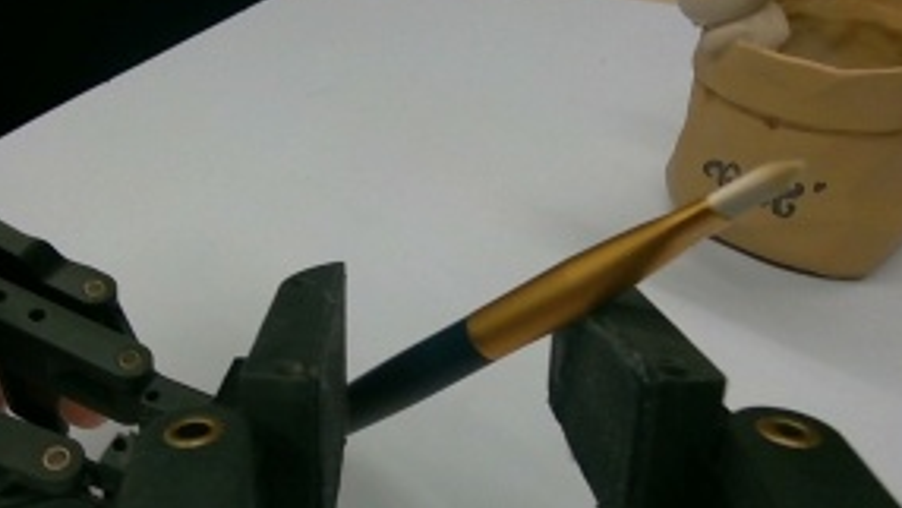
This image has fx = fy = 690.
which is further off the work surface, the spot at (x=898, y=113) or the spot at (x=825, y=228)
the spot at (x=898, y=113)
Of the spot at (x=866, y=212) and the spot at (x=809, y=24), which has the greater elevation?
the spot at (x=809, y=24)
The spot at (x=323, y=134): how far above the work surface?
0 mm
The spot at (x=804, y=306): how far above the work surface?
0 mm
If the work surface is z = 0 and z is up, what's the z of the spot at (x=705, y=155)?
37 mm
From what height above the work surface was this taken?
183 mm
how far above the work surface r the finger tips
102 mm
